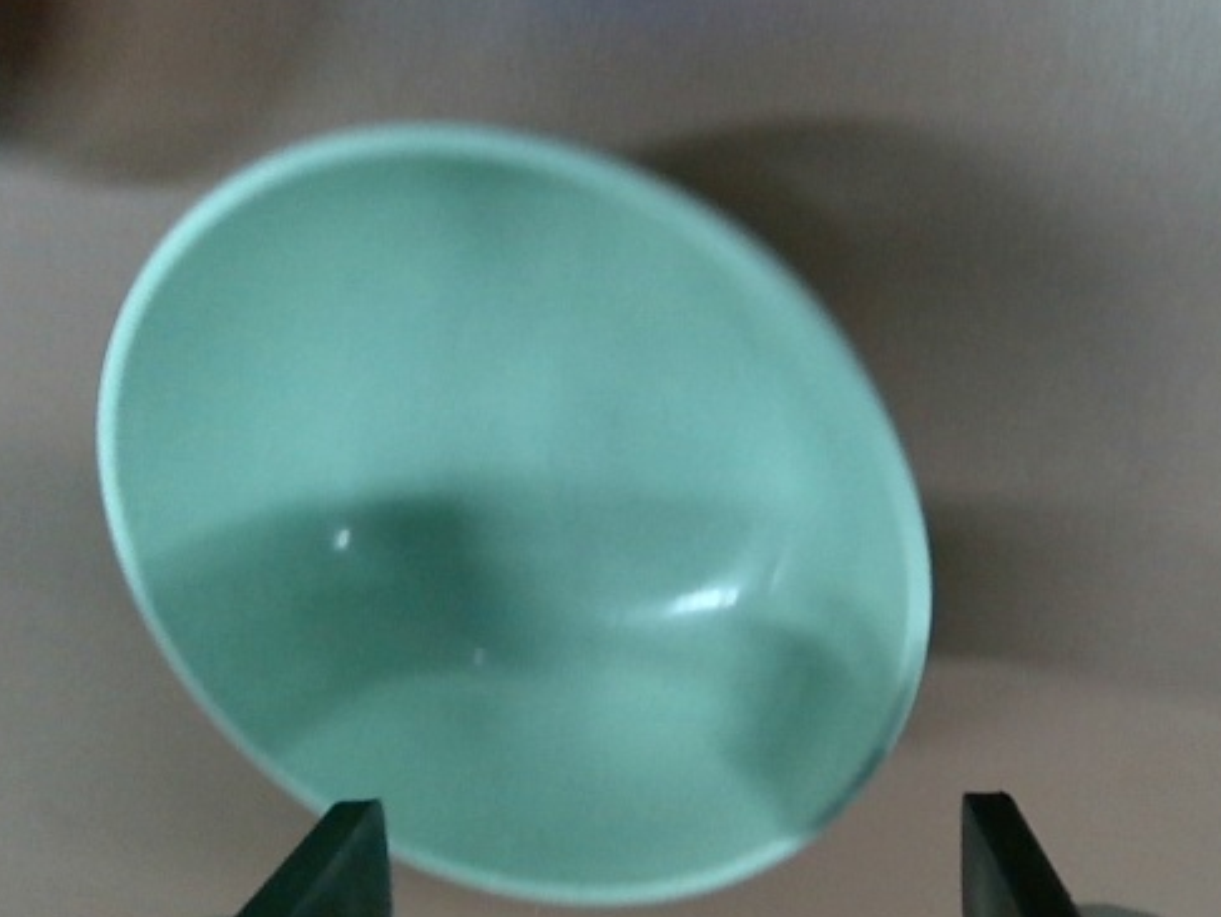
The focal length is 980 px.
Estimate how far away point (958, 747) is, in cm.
21.6
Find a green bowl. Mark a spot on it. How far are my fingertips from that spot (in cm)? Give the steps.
Where the fingertips would meet: at (678, 807), depth ≈ 16.4 cm
Green bowl: at (511, 513), depth ≈ 19.9 cm
Forward = object depth − fingertip depth = 19.9 − 16.4 = 3.5 cm
Right of the fingertips ≈ -3.6 cm
Down from the fingertips ≈ -4.7 cm
Straight-line distance = √(forward² + right² + down²) = √(3.5² + (-3.6)² + (-4.7)²) = 6.9 cm
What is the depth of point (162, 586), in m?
0.173
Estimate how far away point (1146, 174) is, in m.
0.163
